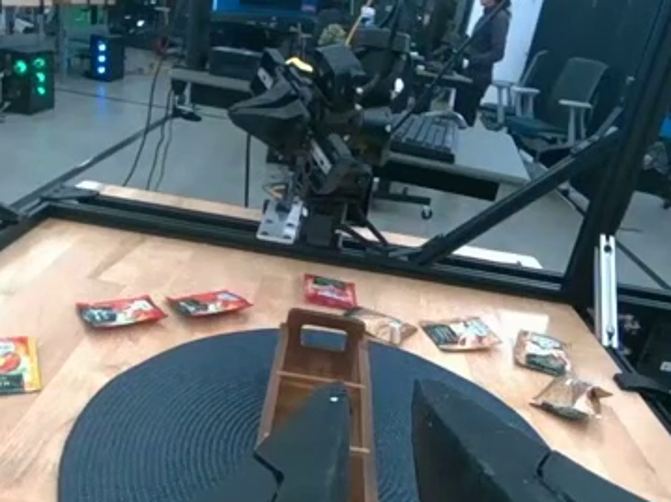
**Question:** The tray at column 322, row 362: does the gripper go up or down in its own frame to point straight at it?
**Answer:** Down

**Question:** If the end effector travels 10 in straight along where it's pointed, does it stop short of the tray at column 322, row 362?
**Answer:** Yes

